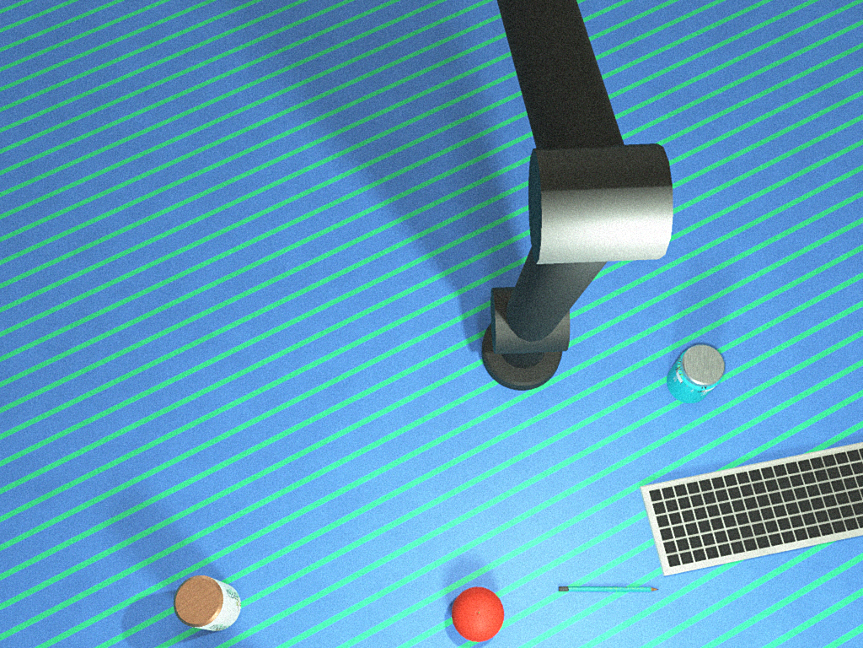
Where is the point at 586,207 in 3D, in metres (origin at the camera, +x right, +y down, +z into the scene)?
(0.120, -0.091, 0.732)

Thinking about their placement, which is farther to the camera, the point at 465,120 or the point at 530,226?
the point at 465,120

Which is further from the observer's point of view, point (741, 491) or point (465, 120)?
point (465, 120)

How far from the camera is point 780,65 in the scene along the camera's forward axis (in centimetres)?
165.6

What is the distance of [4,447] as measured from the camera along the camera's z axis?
4.709 feet

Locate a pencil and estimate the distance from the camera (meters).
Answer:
(606,589), 1.347 meters

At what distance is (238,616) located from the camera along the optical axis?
53.00 inches

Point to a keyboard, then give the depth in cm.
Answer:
(756, 509), 137.6 cm

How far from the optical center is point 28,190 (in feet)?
5.209

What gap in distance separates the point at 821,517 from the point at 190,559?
919 mm

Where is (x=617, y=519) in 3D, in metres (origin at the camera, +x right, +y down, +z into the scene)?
(0.274, 0.287, 1.387)

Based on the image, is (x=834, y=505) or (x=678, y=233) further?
(x=678, y=233)

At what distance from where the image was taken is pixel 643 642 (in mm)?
1328

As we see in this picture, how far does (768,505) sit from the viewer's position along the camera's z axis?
1.378m

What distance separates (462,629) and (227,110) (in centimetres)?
94.8

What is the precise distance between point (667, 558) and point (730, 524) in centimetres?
10.6

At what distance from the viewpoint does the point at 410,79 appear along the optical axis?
165.5 cm

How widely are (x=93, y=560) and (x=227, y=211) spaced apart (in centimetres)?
58.7

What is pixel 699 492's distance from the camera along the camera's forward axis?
138.4 centimetres
